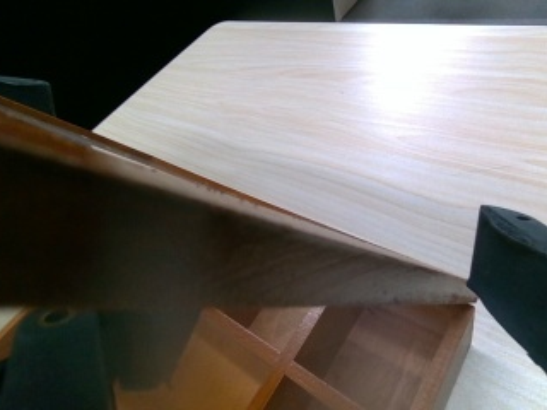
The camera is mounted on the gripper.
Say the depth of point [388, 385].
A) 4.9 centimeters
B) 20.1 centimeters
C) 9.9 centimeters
B)
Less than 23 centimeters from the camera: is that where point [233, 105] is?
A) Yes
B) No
B)
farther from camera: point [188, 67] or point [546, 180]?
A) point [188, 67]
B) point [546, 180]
A)
